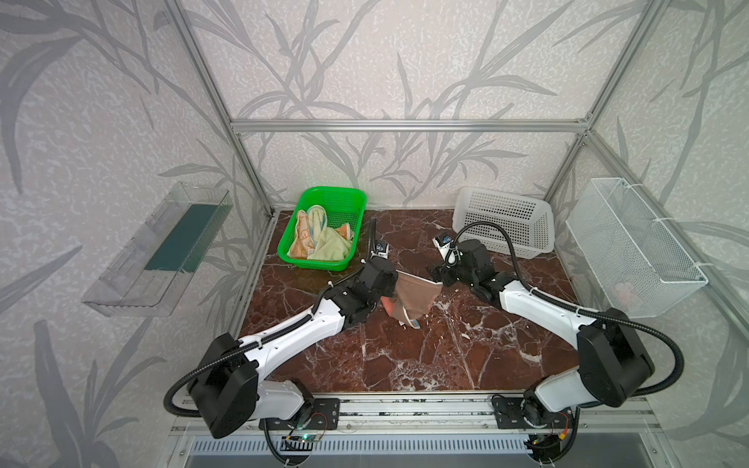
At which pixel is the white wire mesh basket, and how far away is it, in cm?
(652, 279), 61.5 cm
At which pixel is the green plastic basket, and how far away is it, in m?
(346, 205), 1.154 m
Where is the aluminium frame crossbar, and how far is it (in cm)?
(584, 125), 96.0 cm
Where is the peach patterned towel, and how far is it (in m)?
(303, 245), 1.033 m
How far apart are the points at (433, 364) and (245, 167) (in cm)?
94.7
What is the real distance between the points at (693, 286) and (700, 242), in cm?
11.1
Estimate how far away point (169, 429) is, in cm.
73.2
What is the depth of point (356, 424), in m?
0.740
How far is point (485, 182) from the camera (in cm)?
119.6
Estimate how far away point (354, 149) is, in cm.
106.5
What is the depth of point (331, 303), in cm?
56.7
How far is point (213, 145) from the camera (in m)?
0.917
